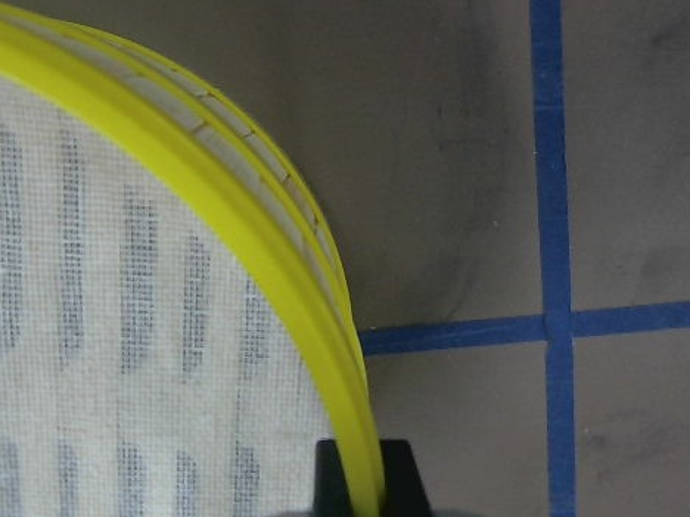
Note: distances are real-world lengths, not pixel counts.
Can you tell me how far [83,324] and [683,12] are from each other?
0.205 metres

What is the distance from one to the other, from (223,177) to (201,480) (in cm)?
9.3

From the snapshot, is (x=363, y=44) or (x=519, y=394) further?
(x=519, y=394)

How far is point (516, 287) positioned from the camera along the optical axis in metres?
0.244

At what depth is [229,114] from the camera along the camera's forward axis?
0.153m

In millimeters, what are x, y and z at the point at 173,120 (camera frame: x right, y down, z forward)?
(-28, -22, 107)

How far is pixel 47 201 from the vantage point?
154 millimetres

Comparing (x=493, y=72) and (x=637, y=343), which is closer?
(x=493, y=72)

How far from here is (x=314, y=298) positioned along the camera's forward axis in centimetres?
11.7

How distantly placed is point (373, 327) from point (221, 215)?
0.147 metres

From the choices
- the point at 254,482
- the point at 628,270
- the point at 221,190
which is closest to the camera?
the point at 221,190

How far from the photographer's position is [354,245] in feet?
0.785

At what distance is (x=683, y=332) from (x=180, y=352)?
0.181m

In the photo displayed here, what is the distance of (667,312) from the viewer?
247 mm

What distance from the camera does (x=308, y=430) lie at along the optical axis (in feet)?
0.527

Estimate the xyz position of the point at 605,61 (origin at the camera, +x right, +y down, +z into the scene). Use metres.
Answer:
(0.085, -0.065, 0.224)

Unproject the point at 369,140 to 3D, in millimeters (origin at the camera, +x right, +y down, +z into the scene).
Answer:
(8, -40, 230)

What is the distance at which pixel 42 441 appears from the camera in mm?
171

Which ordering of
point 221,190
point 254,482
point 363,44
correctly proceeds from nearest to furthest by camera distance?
point 221,190
point 254,482
point 363,44

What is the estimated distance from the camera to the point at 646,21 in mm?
221

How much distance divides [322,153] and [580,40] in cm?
9.2

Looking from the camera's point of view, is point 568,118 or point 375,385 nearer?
point 568,118

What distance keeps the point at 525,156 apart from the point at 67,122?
149mm
